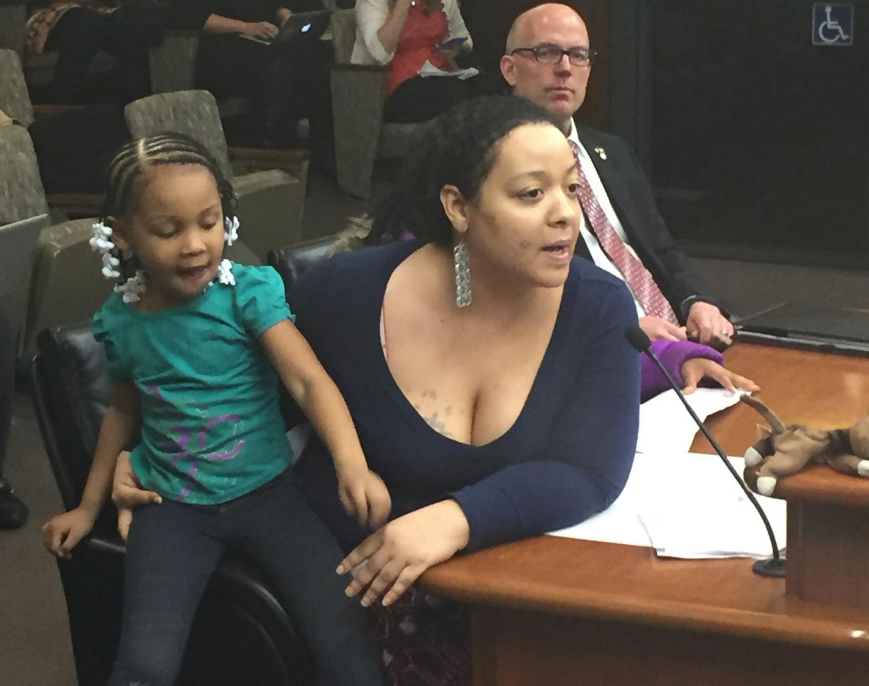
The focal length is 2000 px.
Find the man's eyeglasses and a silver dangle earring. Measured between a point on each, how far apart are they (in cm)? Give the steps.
Man's eyeglasses: at (559, 53), depth ≈ 355.6 cm
Silver dangle earring: at (462, 274), depth ≈ 257.5 cm
Offset in the image plane ≈ 46.6 cm
Depth offset = 355.6 − 257.5 = 98.1 cm
Distance = √(offset in the image plane² + depth offset²) = √(46.6² + 98.1²) = 108.6 cm
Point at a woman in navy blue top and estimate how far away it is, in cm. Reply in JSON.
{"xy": [472, 366], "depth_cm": 255.6}
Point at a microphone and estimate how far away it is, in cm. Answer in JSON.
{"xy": [760, 564], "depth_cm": 219.6}
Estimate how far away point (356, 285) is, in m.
2.624
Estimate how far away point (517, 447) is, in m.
2.482
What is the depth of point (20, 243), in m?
4.187
